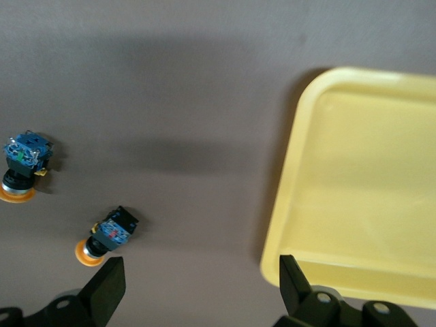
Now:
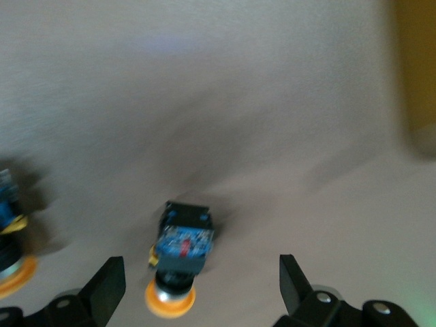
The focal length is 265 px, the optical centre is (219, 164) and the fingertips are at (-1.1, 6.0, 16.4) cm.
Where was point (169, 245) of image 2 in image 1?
[106, 227]
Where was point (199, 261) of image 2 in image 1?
[115, 244]
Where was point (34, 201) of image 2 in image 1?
[56, 165]
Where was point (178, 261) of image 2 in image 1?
[105, 238]
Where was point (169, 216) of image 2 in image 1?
[115, 214]
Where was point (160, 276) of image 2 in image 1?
[91, 239]
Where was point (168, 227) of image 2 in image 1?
[111, 219]
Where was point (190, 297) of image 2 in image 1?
[99, 260]
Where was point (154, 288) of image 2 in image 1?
[84, 243]
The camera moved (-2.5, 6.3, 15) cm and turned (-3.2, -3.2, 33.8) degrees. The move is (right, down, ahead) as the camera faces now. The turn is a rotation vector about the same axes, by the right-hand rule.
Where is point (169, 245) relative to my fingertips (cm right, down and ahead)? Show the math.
Match in image 1: (106, 227)
Lens distortion: small, but the point shifts too little to triangulate reliably
Estimated depth ≈ 17.5 cm
Right of the camera = (x - centre x) · depth / focal length = (169 - 219) · 17.5 / 265 = -3.3 cm
Down from the camera = (y - centre y) · depth / focal length = (245 - 164) · 17.5 / 265 = 5.3 cm
From the fingertips = (right, down, depth) - fingertips = (-3.3, 5.3, 17.5) - (-1.1, 6.0, 16.4) = (-2.2, -0.7, 1.1) cm
Between the fingers? maybe
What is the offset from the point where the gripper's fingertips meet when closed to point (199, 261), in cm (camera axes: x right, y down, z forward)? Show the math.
Match in image 1: (115, 244)
Lens distortion: small
Corrected for the turn = (115, 244) rotated by (3.2, 3.2, -33.8) degrees = (188, 266)
Shift in x = 188 - 199 = -11 px
Pixels from centre = 188 - 219 = -31 px
Depth = (focal length · move right - pixels from centre · move ahead) / shift = (265 · (-2.5) - (-31) · 15) / (-11) = (-662.5 - (-465)) / (-11) = -197.5 / (-11) = 18.0 cm
Right of the camera = (x - centre x) · depth / focal length = (199 - 219) · 18.0 / 265 = -1.4 cm
Down from the camera = (y - centre y) · depth / focal length = (261 - 164) · 18.0 / 265 = 6.6 cm
From the fingertips = (right, down, depth) - fingertips = (-1.4, 6.6, 18.0) - (-1.1, 6.0, 16.4) = (-0.3, 0.6, 1.6) cm
Between the fingers? maybe
